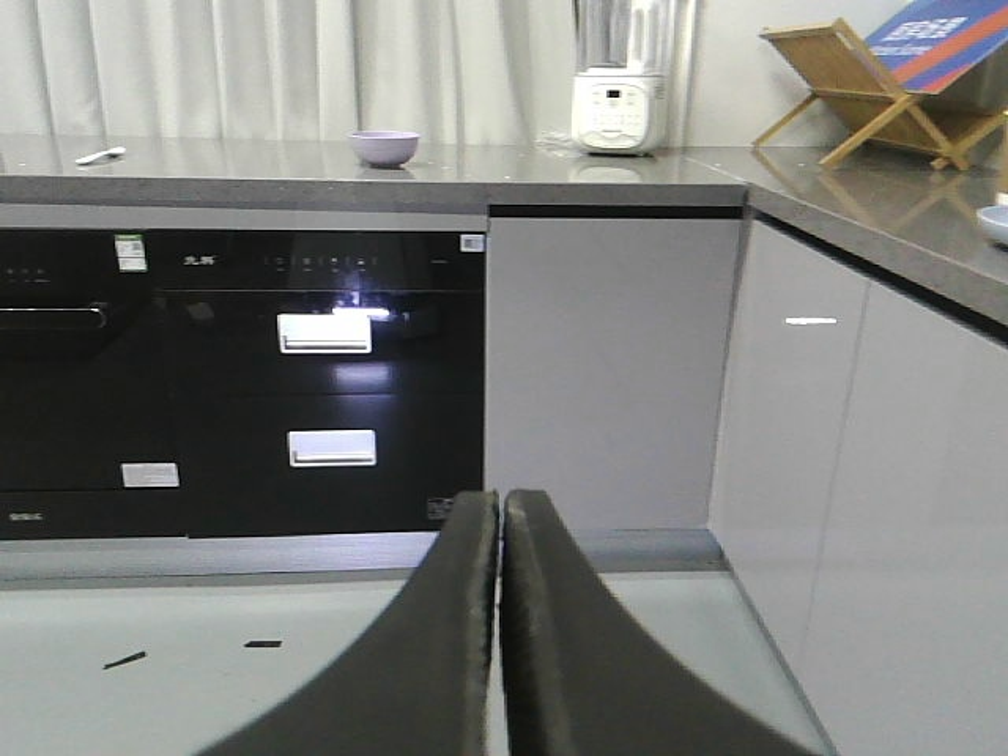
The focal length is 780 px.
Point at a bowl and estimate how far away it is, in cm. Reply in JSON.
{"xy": [380, 148], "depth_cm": 140.2}
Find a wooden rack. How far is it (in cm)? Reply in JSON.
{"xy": [835, 62], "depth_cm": 157.8}
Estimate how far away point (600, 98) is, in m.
1.67
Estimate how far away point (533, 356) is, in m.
1.41
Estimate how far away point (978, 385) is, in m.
0.79
